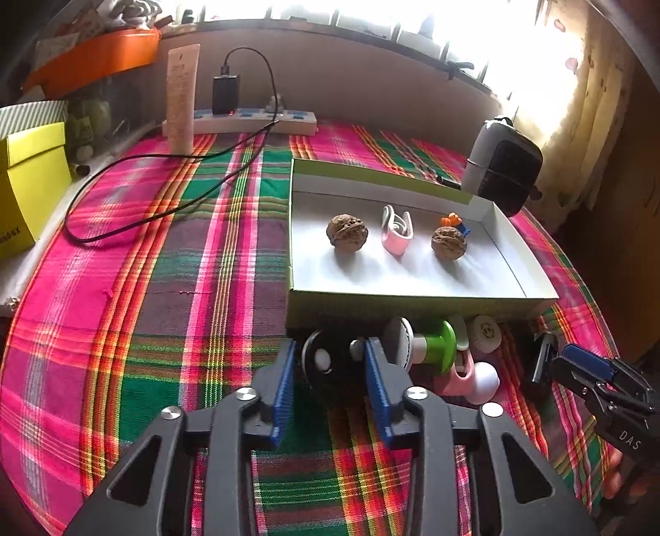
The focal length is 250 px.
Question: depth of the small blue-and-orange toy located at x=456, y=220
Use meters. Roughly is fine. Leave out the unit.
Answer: 0.22

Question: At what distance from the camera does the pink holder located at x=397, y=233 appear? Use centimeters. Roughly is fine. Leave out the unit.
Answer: 19

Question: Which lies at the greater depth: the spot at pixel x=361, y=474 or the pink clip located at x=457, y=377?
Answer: pink clip located at x=457, y=377

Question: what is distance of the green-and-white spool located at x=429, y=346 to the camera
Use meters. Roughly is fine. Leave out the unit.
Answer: 0.12

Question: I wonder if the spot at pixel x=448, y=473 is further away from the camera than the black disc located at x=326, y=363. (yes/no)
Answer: No.

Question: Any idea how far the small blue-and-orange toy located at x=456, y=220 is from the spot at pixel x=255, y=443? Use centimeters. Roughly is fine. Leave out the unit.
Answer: 24

